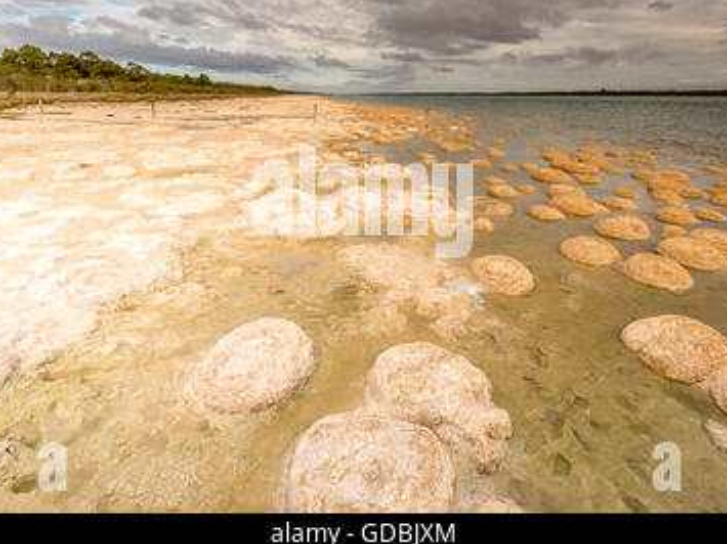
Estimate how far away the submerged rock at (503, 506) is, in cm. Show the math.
Edge pixels: (474, 509), (525, 510)
True size: about 37.4 cm
Size in pixels = sqrt((525 - 474)^2 + (510 - 509)^2) = 51 px
Focal length: about 340 px
Distance = focal length * true size / size in pixels = 340 * 37.4 / 51 = 249.3 cm
